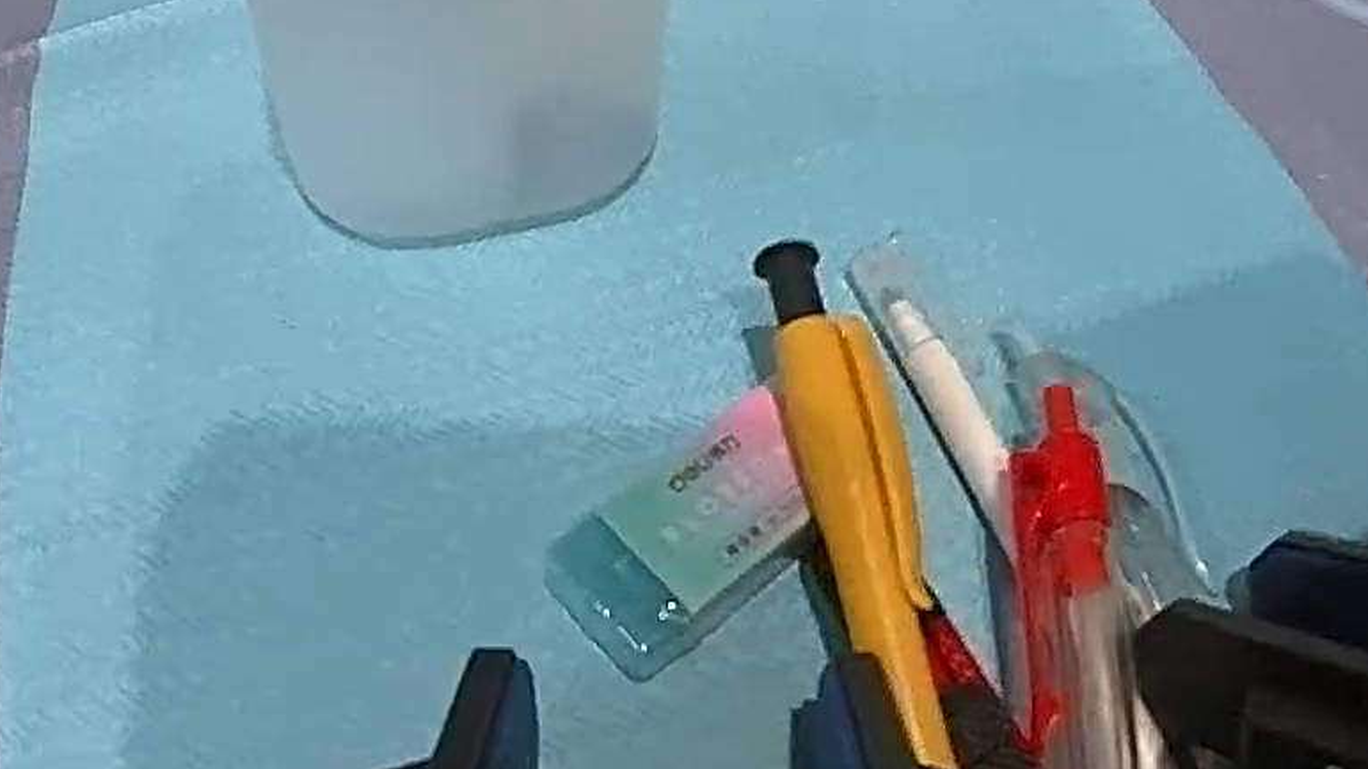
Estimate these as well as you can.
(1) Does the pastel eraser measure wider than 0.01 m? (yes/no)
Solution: Yes
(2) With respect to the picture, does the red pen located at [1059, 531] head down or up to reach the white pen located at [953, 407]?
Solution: Up
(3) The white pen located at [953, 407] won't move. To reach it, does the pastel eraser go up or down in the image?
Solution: Up
